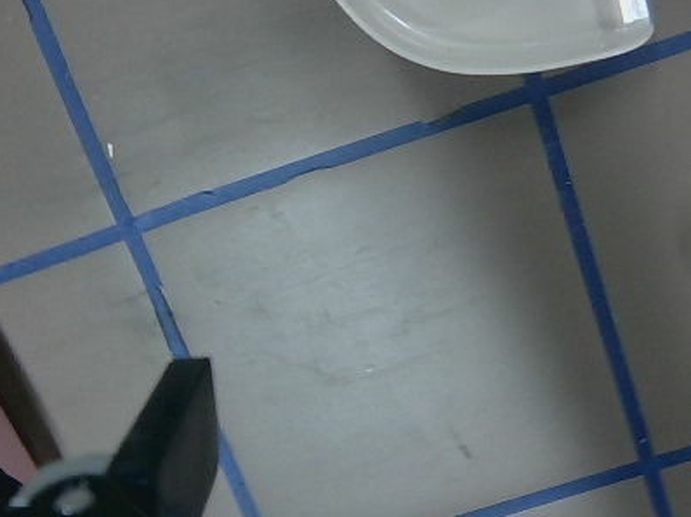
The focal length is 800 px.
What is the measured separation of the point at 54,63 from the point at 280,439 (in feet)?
0.80

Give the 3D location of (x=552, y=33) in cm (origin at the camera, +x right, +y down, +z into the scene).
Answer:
(10.6, -11.5, 39.9)

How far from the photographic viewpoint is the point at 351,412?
46.7 centimetres

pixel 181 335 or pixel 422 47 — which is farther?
pixel 181 335

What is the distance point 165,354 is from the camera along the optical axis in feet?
1.53

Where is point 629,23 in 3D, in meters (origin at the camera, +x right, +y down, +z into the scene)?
(0.143, -0.119, 0.391)

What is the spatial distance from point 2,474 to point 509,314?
0.972ft

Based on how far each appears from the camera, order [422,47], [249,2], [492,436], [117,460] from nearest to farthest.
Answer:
[117,460], [422,47], [249,2], [492,436]

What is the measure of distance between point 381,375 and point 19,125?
244 mm

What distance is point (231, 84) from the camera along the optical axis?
1.432 feet

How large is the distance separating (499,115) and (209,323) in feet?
0.66

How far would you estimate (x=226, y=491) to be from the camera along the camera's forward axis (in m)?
0.48

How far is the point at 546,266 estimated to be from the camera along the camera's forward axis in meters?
0.44

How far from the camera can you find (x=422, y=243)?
446mm

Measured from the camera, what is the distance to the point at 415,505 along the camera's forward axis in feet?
1.56

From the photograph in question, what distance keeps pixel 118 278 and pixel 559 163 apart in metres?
0.25

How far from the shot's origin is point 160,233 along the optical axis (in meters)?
0.46

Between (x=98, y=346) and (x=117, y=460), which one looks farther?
(x=98, y=346)

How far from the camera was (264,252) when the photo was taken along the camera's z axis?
45.3cm

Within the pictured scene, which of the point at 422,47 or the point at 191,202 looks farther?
the point at 191,202

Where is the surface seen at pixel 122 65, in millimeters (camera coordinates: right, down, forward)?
(-121, -106, 438)

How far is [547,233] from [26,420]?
1.036 ft

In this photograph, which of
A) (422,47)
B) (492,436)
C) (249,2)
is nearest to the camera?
(422,47)
